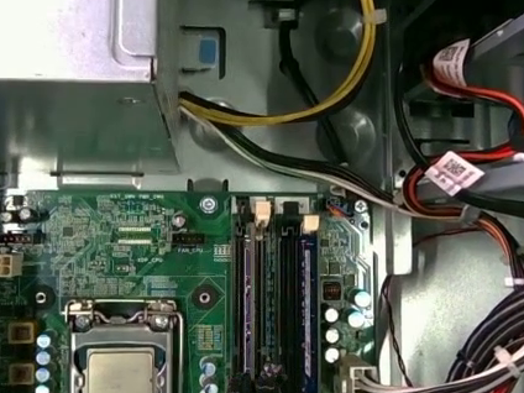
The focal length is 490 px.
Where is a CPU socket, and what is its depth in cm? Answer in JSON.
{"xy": [124, 360], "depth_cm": 22.0}
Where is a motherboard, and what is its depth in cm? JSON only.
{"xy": [33, 326], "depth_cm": 21.7}
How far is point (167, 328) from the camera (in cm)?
22.4
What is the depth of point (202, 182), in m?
0.24
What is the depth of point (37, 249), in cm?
22.6
